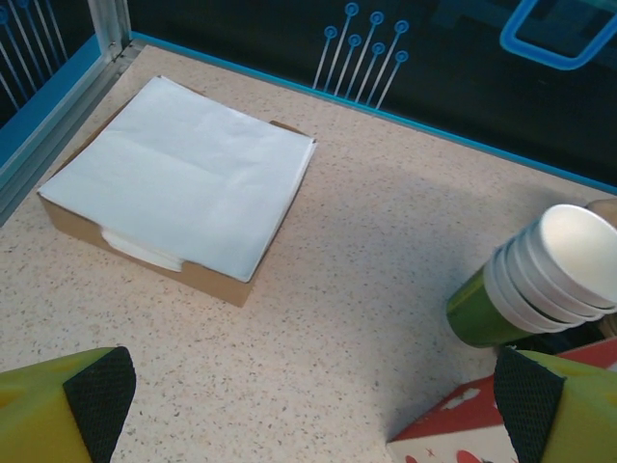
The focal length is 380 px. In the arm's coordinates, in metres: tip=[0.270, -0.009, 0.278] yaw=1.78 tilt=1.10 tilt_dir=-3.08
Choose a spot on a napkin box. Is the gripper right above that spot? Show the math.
Napkin box: at (182, 174)
Where the gripper would land: (227, 450)
Error right in the image ≈ -0.079 m
Error up in the image ≈ 0.234 m
Image right, in the arm's axes = (cos(yaw), sin(yaw)) = (cos(1.78), sin(1.78)) = (-0.208, 0.978)
Image up, in the arm's axes = (-sin(yaw), cos(yaw)) = (-0.978, -0.208)
Move = error right * image right + error up * image up = -0.079 * (-0.208, 0.978) + 0.234 * (-0.978, -0.208) = (-0.212, -0.126) m
New position = tip + move = (0.270, -0.009) + (-0.212, -0.126) = (0.058, -0.135) m
Distance to move = sqrt((-0.212)^2 + (-0.126)^2) = 0.247 m
Lined up (within 0.02 m)? 0.247 >= 0.02, so no
